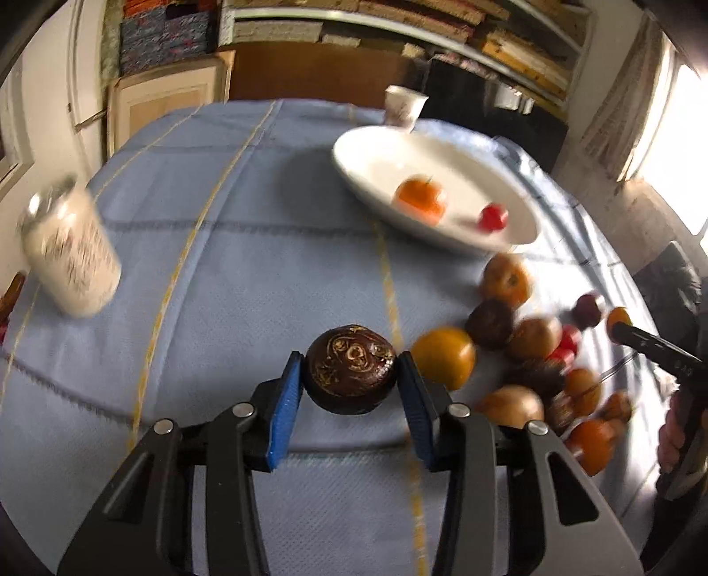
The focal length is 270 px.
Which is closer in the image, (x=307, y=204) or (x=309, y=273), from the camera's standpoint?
(x=309, y=273)

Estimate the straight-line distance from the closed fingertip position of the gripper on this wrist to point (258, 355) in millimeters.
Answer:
55

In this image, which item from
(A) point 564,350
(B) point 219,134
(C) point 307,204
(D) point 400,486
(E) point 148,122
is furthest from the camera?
(E) point 148,122

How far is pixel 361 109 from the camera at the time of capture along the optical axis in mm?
490

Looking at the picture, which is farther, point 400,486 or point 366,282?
point 366,282

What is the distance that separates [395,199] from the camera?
0.221m

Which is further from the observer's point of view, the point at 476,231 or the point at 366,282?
the point at 476,231

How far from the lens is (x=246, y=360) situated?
0.144 metres

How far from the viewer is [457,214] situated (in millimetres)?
274

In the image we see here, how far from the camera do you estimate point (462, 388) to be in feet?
0.514

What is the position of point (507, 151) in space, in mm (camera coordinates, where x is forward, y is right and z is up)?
(546, 405, 362)

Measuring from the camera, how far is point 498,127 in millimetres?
1060

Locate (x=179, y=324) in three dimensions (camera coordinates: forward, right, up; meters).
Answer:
(0.147, -0.108, -0.020)

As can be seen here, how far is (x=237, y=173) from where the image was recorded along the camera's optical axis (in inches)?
10.21

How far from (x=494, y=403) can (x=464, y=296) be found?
0.328ft

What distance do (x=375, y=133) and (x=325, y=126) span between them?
0.390 feet

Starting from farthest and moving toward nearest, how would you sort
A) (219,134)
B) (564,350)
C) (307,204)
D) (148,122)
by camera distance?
(148,122), (219,134), (307,204), (564,350)

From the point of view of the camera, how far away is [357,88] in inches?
38.78

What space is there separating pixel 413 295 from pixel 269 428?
15.1cm

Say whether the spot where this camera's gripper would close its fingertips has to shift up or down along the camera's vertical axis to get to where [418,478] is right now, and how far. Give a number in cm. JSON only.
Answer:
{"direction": "down", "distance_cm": 6.5}

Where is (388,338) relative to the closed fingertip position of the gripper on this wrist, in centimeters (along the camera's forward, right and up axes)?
(4.0, 2.5, 0.6)

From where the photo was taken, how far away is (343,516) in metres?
0.100

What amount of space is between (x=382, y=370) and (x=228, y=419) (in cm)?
6.3

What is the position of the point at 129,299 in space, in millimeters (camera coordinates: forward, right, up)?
(148, -157, -5)

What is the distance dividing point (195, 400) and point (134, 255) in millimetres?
136

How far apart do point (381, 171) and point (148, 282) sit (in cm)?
26.9

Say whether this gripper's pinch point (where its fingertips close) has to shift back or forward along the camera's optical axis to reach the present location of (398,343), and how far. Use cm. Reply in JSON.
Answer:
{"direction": "forward", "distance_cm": 4.0}
